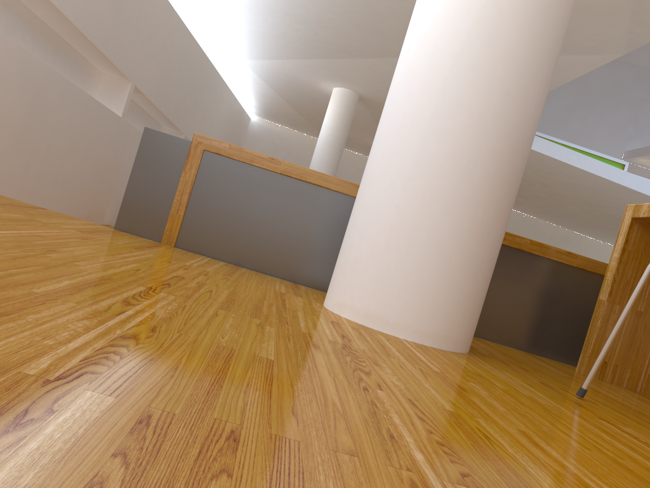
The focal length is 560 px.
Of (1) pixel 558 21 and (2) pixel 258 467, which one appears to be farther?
(1) pixel 558 21

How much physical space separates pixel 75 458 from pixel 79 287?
544 mm

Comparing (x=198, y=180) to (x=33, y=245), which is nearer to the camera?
(x=33, y=245)

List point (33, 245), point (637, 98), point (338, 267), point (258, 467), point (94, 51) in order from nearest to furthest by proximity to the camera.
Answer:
1. point (258, 467)
2. point (33, 245)
3. point (338, 267)
4. point (94, 51)
5. point (637, 98)

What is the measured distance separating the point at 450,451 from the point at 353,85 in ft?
26.6

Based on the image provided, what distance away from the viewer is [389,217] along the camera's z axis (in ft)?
4.71

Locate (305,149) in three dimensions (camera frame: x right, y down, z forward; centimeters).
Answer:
(-44, -217, 1290)

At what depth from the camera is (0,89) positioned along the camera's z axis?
237cm

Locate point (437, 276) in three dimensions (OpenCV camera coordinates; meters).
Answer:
(0.28, 0.08, 1.40)

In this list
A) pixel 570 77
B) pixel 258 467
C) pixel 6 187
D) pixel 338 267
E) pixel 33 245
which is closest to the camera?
pixel 258 467

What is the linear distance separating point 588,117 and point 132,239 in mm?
13833

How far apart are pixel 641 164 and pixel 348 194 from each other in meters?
13.7

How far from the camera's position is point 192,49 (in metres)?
5.41

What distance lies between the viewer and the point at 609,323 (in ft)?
6.20

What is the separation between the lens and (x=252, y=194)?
6.66 ft

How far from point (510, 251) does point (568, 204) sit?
10011mm

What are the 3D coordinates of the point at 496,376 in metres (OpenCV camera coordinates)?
(0.38, 0.29, 1.25)

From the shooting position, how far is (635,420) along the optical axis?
123 centimetres

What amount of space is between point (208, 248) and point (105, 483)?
172 centimetres

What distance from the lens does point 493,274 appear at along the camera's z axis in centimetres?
211

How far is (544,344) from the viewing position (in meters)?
2.14

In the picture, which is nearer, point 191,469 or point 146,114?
point 191,469

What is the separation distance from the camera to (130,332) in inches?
26.7
